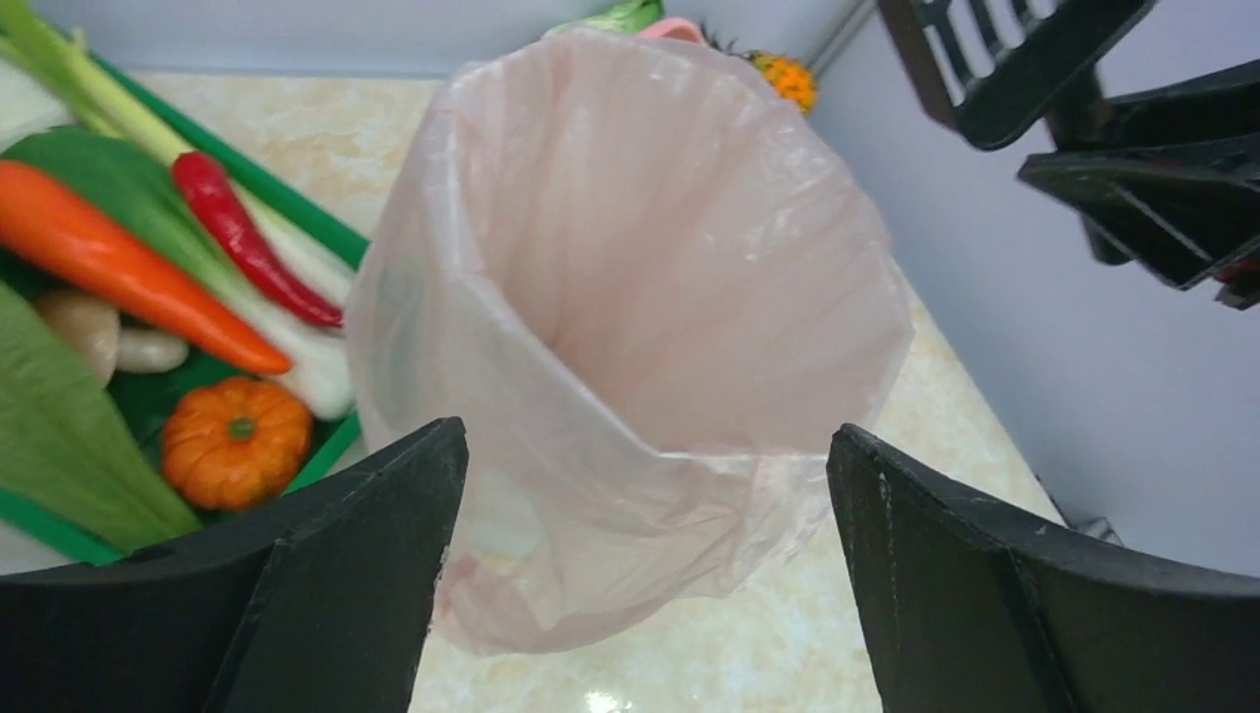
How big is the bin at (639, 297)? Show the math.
Physical size ~ 23.3 cm
Edge pixels: (517, 51), (724, 595)
Apparent size = sqrt((724 - 517)**2 + (595 - 51)**2) = 582 px
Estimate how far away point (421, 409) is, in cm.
26.5
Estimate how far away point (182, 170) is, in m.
0.382
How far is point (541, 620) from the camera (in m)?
0.278
